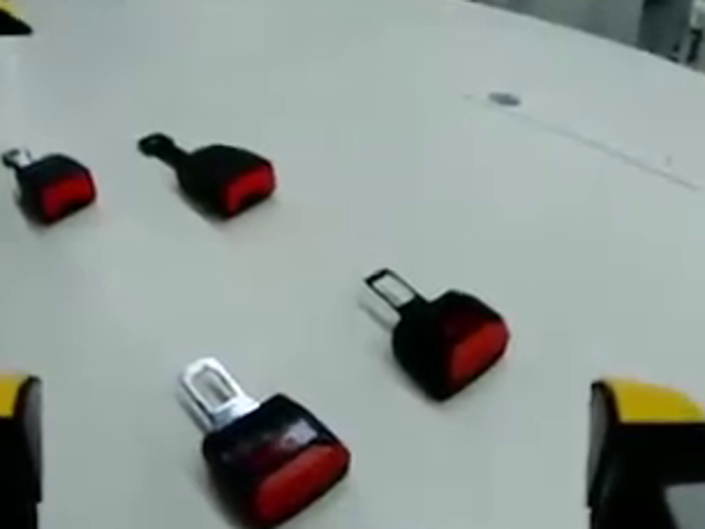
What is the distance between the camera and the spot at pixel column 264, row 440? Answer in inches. approx. 7.5 in
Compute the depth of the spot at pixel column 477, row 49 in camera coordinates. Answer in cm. approx. 73.3 cm
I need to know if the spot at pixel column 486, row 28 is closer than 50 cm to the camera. no
